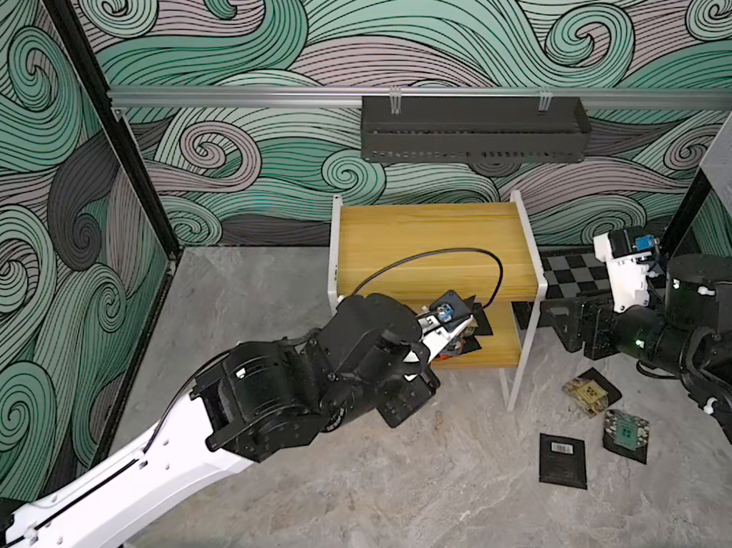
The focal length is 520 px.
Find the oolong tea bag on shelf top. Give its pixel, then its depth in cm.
(586, 395), 97.6 cm
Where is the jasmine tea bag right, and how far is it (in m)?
(627, 435), 0.929 m
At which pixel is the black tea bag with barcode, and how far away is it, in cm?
(562, 460), 90.4 cm
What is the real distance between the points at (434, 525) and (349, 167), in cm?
72.4
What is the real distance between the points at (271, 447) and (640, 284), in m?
0.427
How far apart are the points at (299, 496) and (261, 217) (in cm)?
65.6
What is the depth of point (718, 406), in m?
0.452
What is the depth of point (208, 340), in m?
1.070
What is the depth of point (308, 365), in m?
0.431
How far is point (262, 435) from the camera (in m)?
0.380
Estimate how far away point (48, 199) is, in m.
0.839
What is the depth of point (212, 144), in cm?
107.9
